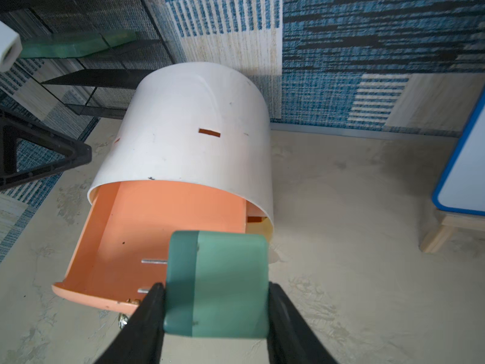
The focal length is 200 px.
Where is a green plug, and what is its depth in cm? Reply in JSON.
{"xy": [225, 284], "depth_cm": 8.0}
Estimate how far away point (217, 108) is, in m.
0.225
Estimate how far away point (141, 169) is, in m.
0.189
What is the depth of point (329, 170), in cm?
40.9
